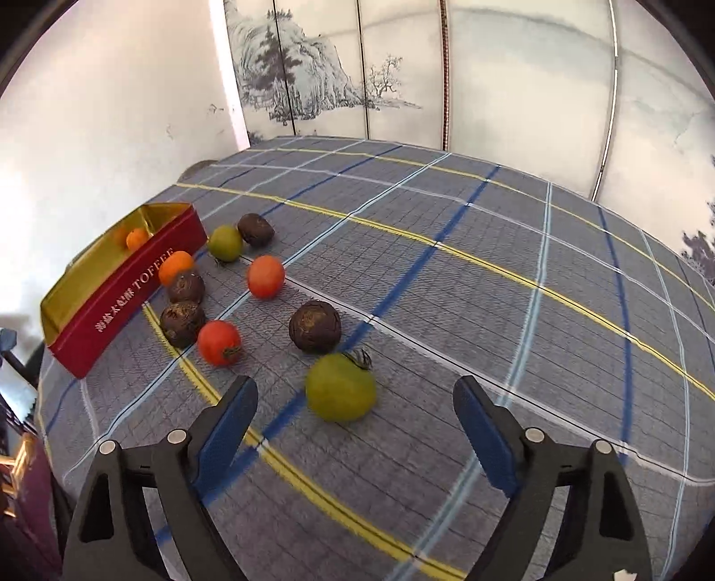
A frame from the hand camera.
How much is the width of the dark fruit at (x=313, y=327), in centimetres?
Somewhere near 3.3 cm.
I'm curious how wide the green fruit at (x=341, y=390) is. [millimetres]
Just about 35 mm.
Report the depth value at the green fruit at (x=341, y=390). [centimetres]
Depth: 12.7 cm.
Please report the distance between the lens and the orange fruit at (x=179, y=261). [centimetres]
I'd estimate 21.8 cm.
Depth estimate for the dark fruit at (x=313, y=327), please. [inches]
Estimated at 6.6 in.
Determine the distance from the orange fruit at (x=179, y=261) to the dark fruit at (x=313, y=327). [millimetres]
Around 158 mm.
